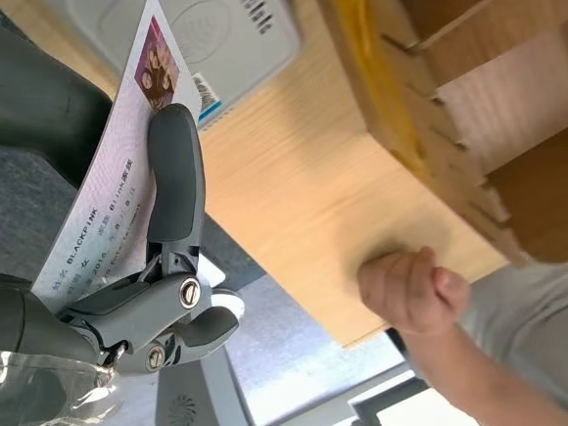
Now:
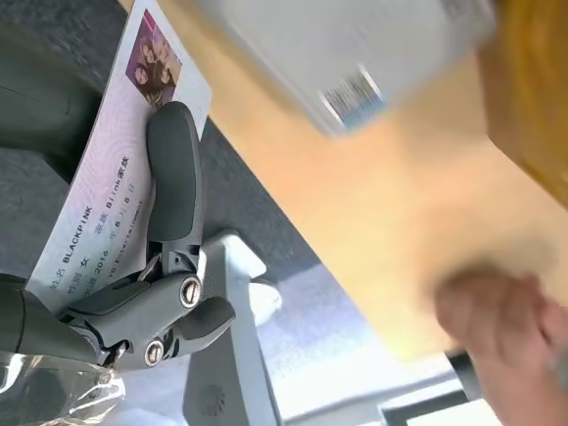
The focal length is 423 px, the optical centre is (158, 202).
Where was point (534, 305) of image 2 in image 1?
[429, 273]
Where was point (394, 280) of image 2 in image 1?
[317, 267]
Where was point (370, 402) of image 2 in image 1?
[341, 399]
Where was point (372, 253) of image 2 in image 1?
[293, 243]
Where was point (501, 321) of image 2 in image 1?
[407, 290]
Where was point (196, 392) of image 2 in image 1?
[167, 406]
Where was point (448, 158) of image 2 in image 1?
[338, 153]
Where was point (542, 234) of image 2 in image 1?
[433, 213]
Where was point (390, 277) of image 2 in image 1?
[313, 264]
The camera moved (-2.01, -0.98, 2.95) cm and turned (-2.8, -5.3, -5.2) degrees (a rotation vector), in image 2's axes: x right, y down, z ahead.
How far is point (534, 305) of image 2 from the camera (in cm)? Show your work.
Match in image 1: (429, 273)
Lens distortion: small
With the camera's turn undone = (429, 273) rotated by (2.8, 5.3, 5.2) degrees = (478, 283)
Disparity in x = 478 - 534 = -56 px
Pixels from centre = 478 - 158 = 320 px
Depth = (focal length * move right - pixels from centre * move ahead) / disparity = (423 * (-2.01) - 320 * 2.95) / (-56) = (-850.23 - 944) / (-56) = -1794.23 / (-56) = 32.0 cm
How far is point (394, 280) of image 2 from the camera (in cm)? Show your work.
Match in image 1: (317, 267)
Lens distortion: small
With the camera's turn undone = (317, 267) rotated by (2.8, 5.3, 5.2) degrees = (356, 265)
Disparity in x = 356 - 394 = -38 px
Pixels from centre = 356 - 158 = 198 px
Depth = (focal length * move right - pixels from centre * move ahead) / disparity = (423 * (-2.01) - 198 * 2.95) / (-38) = (-850.23 - 584.1) / (-38) = -1434.33 / (-38) = 37.7 cm
